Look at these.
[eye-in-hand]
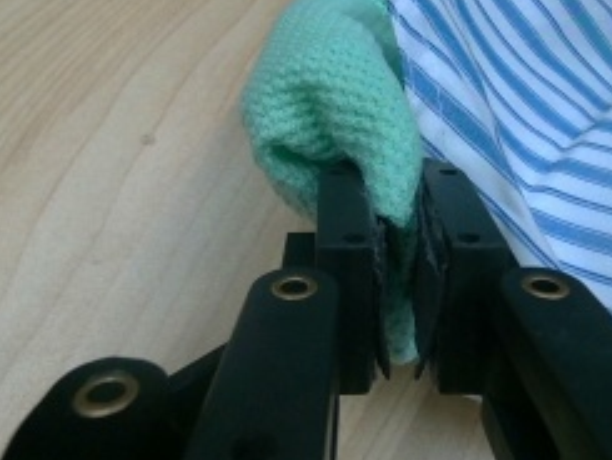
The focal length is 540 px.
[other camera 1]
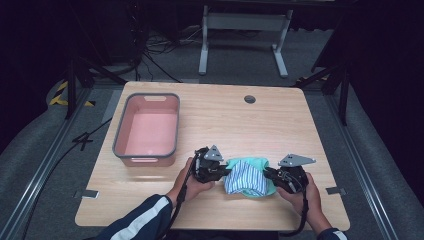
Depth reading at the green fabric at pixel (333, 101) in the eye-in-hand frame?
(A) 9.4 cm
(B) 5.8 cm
(A)
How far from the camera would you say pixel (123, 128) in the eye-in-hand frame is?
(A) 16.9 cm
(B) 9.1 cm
(A)
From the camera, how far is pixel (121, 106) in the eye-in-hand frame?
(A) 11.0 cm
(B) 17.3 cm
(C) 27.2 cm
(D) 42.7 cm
(B)
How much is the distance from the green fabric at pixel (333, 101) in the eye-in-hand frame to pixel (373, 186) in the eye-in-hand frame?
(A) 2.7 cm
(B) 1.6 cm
(B)
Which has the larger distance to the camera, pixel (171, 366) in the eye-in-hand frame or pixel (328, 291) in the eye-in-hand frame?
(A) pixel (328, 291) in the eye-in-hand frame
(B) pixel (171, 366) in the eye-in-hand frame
(B)
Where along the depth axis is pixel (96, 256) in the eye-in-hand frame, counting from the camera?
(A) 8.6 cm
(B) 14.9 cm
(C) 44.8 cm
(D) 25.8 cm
(B)
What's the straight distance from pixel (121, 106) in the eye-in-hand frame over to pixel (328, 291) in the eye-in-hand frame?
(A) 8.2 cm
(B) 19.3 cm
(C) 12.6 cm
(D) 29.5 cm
(C)
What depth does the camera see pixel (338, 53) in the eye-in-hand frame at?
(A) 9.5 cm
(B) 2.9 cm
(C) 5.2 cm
(A)
